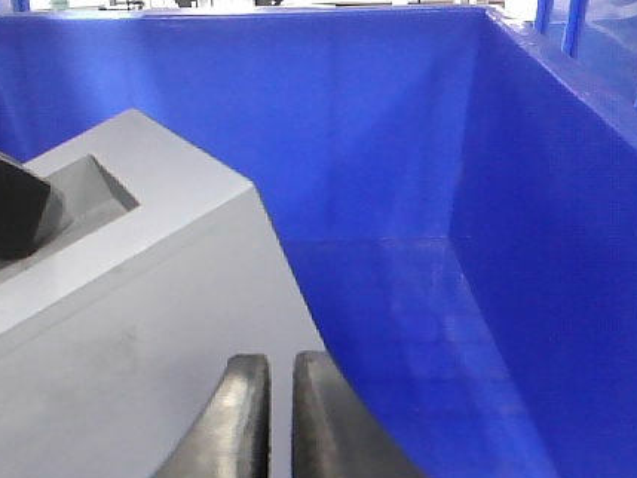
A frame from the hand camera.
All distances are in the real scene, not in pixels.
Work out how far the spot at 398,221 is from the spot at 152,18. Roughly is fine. The distance from the spot at 398,221 to the spot at 152,18 is 22 centimeters.
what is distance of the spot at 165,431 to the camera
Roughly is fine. The depth at the spot at 165,431 is 15 centimeters.
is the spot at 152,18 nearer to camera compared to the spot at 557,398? No
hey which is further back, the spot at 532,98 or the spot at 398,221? Of the two, the spot at 532,98 and the spot at 398,221, the farther is the spot at 398,221.
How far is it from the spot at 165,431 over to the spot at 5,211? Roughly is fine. The segment joining the spot at 165,431 and the spot at 5,211 has a length of 7 centimeters.
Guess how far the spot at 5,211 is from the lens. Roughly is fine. The distance from the camera to the spot at 5,211 is 18 centimeters.
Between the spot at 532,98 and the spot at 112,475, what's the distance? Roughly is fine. The distance from the spot at 532,98 to the spot at 112,475 is 31 centimeters.
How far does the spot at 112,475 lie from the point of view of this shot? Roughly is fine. The spot at 112,475 sits 15 centimeters from the camera.
